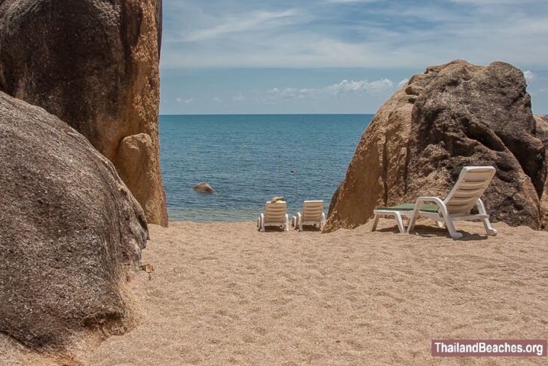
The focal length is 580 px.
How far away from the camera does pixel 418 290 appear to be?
19.7ft

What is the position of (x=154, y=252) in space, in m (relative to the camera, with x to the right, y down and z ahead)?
(-1.52, 0.88, 7.39)

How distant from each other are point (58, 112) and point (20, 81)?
938 mm

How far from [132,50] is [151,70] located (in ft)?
2.47

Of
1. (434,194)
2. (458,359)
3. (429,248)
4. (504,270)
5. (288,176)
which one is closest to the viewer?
(458,359)

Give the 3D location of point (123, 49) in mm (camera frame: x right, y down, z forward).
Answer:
(-2513, -2221, 9765)

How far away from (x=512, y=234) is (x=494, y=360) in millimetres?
4749

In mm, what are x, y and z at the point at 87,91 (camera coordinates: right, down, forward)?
(-3027, -1479, 9501)

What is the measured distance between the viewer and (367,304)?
219 inches

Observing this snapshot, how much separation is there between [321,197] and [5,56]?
17.7 metres

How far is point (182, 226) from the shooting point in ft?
51.2

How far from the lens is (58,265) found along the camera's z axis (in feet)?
14.3

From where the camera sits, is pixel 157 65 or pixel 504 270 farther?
pixel 157 65

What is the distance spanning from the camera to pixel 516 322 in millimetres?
5011

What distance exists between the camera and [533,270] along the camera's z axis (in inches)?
258

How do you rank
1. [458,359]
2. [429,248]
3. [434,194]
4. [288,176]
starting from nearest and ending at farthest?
[458,359] → [429,248] → [434,194] → [288,176]

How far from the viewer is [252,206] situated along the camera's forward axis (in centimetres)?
2330

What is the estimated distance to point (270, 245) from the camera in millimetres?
8603

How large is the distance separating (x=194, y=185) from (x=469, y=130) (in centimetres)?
2051

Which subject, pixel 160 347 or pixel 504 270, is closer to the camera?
pixel 160 347

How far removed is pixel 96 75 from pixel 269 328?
6145 millimetres

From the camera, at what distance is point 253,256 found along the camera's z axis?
7.58m

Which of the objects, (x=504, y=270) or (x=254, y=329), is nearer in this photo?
(x=254, y=329)
